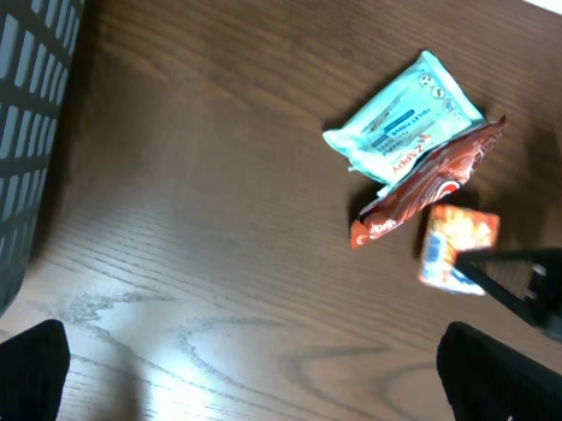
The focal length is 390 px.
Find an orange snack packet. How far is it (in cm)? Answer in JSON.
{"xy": [462, 229], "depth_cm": 35.3}
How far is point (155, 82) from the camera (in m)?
0.330
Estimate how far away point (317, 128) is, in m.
0.356
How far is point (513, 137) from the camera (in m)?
0.390
